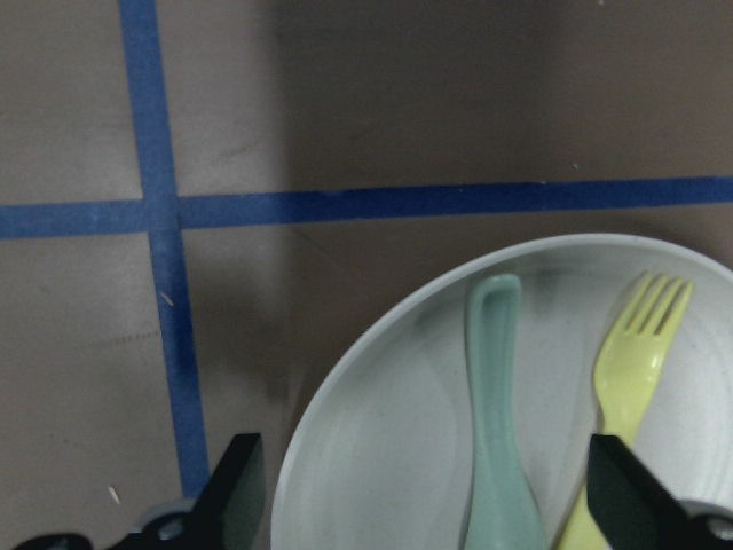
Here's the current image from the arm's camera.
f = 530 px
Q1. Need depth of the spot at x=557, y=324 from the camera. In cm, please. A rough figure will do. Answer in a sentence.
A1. From where the picture was taken, the spot at x=557, y=324 is about 20 cm away.

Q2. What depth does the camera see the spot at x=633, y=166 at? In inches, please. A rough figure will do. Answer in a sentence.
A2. The spot at x=633, y=166 has a depth from the camera of 7 in.

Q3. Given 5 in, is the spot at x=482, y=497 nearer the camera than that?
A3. Nope

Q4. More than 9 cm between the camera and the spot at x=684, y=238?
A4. Yep

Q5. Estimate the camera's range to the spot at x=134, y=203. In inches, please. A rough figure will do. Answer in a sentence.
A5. The spot at x=134, y=203 has a depth from the camera of 6 in.

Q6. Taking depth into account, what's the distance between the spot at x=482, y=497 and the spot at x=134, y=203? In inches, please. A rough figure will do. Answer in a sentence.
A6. The spot at x=482, y=497 and the spot at x=134, y=203 sit about 6 in from each other.

